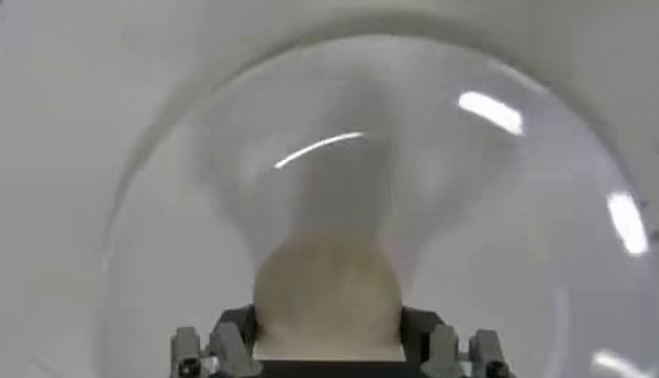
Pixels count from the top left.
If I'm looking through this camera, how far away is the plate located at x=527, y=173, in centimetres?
about 31.2 centimetres
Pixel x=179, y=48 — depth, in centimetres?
about 28.3 centimetres
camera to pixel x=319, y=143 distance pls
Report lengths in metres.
about 0.294 metres
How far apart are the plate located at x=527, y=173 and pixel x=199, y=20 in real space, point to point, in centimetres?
about 23.2 centimetres
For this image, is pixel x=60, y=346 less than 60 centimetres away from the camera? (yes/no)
yes
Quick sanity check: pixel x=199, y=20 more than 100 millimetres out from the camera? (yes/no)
yes
